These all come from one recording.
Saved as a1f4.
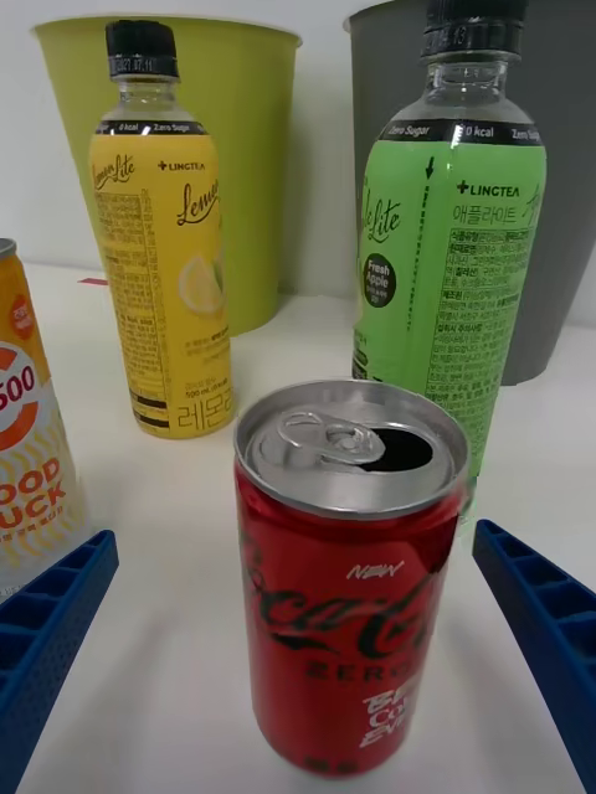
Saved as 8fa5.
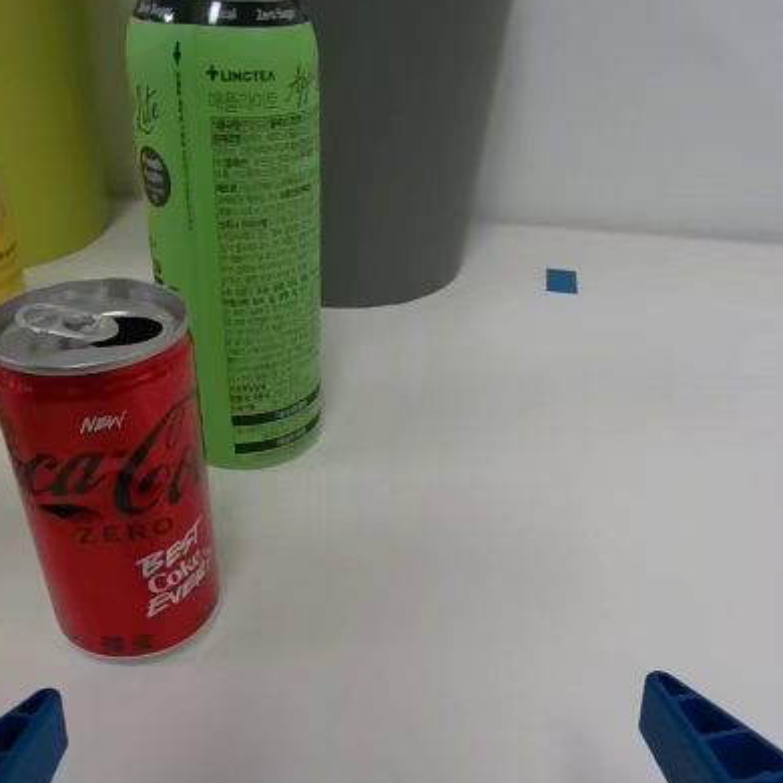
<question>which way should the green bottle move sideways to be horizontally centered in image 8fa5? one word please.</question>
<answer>right</answer>
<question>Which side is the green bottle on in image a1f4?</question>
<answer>right</answer>
